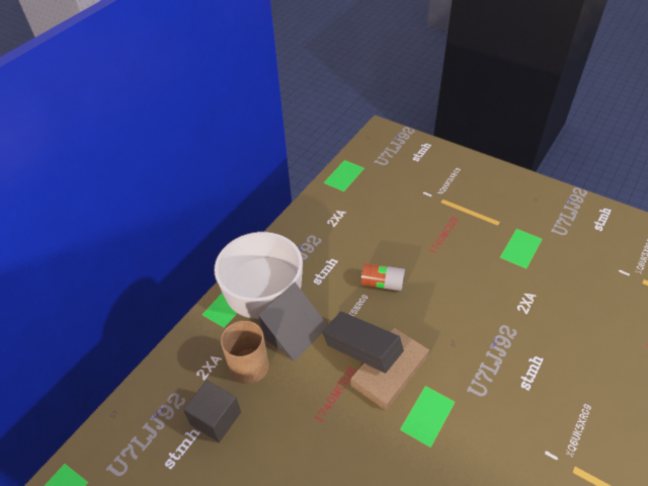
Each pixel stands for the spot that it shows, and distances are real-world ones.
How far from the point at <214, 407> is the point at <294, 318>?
0.167 metres
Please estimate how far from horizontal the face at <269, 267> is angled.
0 degrees
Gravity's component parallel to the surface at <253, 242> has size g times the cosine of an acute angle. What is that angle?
5 degrees
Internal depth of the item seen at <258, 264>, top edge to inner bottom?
0.050 metres
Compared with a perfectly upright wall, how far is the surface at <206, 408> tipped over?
90 degrees
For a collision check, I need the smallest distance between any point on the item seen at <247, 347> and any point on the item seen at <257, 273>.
0.045 metres
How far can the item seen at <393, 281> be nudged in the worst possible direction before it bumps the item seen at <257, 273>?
0.089 metres
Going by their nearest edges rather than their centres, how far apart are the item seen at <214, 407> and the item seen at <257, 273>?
0.124 metres
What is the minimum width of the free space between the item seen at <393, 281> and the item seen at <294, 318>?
0.083 metres
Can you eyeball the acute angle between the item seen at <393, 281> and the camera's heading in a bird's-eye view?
75 degrees
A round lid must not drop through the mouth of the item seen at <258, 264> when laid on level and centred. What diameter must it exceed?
0.119 metres
